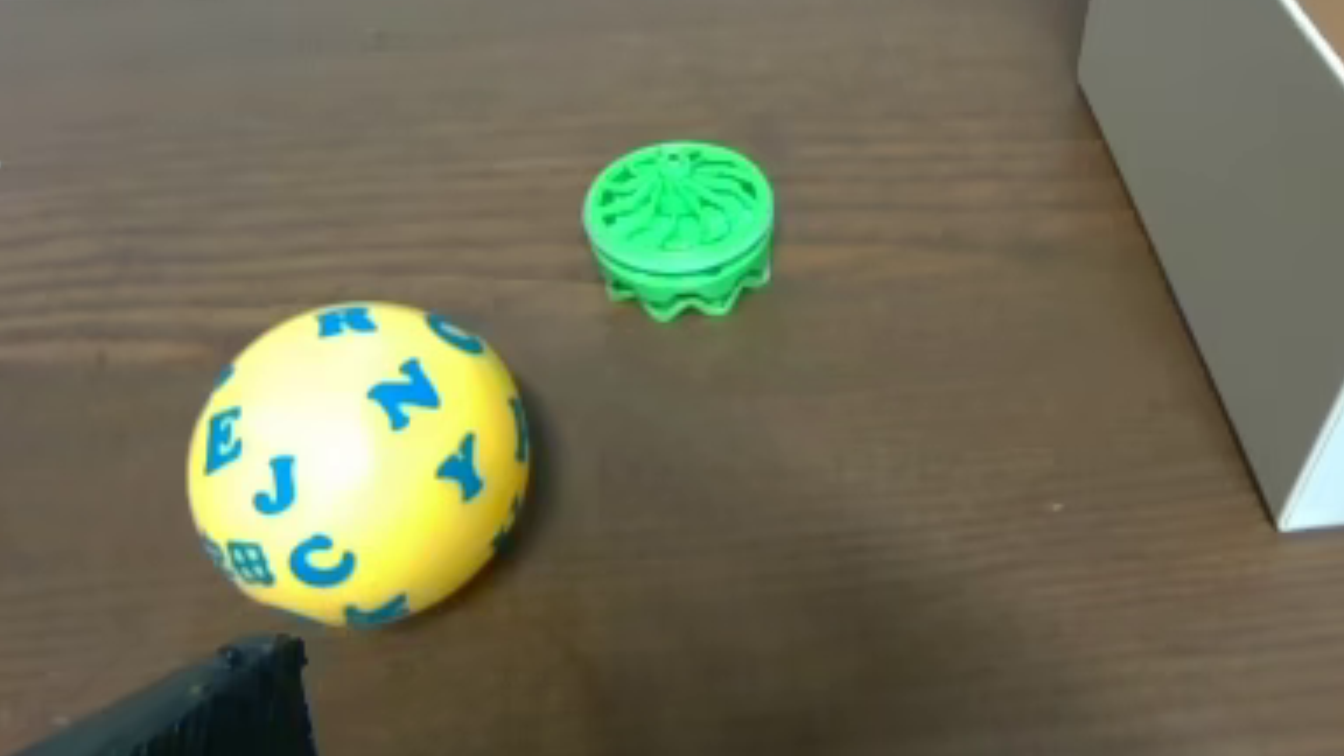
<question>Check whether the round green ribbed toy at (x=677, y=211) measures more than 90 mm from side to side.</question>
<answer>nope</answer>
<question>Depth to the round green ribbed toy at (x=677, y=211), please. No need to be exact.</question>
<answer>Roughly 31 cm from the viewpoint.</answer>
